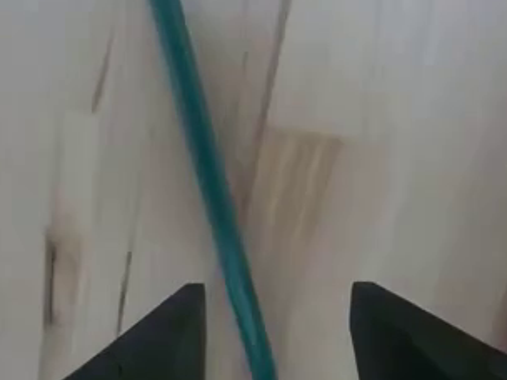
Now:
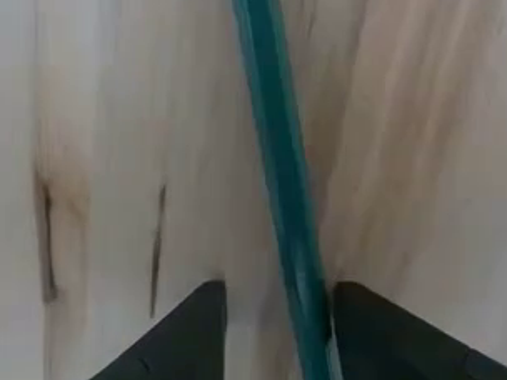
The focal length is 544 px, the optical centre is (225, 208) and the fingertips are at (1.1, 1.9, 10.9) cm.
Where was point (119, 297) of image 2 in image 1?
[95, 321]
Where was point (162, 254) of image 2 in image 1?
[127, 291]
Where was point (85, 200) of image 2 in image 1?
[79, 254]
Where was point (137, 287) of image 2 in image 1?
[109, 313]
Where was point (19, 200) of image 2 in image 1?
[34, 252]
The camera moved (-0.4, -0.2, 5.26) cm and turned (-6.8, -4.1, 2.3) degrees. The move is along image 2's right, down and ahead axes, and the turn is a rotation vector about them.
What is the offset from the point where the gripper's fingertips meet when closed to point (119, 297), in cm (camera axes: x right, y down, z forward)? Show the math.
Same point in image 1: (95, 321)
Lens distortion: small
With the camera's turn undone = (95, 321) rotated by (6.8, 4.1, -2.3) degrees = (141, 258)
Shift in y = 258 - 297 = -39 px
Pixels from centre = 258 - 208 = 50 px
Depth = (focal length * move down - pixels from centre * move ahead) / shift = (544 * (-0.2) - 50 * 5.26) / (-39) = (-108.8 - 263) / (-39) = -371.8 / (-39) = 9.5 cm
Right of the camera = (x - centre x) * depth / focal length = (119 - 225) * 9.5 / 544 = -1.9 cm
Down from the camera = (y - centre y) * depth / focal length = (297 - 208) * 9.5 / 544 = 1.6 cm
Offset = (right, down, depth) - fingertips = (-1.9, 1.6, 9.5) - (1.1, 1.9, 10.9) = (-3.0, -0.3, -1.4) cm
Would the fingertips close on that exact spot? maybe
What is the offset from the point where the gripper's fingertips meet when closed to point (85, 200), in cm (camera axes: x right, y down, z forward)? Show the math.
Same point in image 1: (79, 254)
Lens distortion: small
With the camera's turn undone = (79, 254) rotated by (6.8, 4.1, -2.3) degrees = (121, 194)
Shift in x = 121 - 85 = 36 px
Pixels from centre = 121 - 225 = -104 px
Depth = (focal length * move right - pixels from centre * move ahead) / shift = (544 * (-0.4) - (-104) * 5.26) / 36 = (-217.6 - (-547.04)) / 36 = 329.44 / 36 = 9.2 cm
Right of the camera = (x - centre x) * depth / focal length = (85 - 225) * 9.2 / 544 = -2.4 cm
Down from the camera = (y - centre y) * depth / focal length = (200 - 208) * 9.2 / 544 = -0.1 cm
Offset = (right, down, depth) - fingertips = (-2.4, -0.1, 9.2) - (1.1, 1.9, 10.9) = (-3.5, -2.0, -1.7) cm
Would the fingertips close on that exact spot? no
